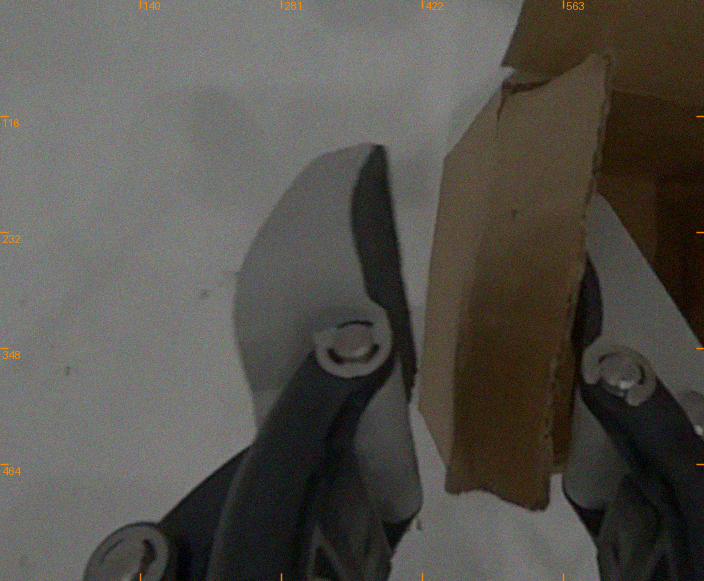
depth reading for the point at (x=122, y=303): 0.203m.
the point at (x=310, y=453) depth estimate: 0.081m.
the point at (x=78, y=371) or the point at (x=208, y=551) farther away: The point at (x=78, y=371).
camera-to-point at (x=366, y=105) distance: 0.202m.
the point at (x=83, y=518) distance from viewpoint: 0.203m.
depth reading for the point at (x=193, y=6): 0.203m.
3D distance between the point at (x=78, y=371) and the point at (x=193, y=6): 0.112m.
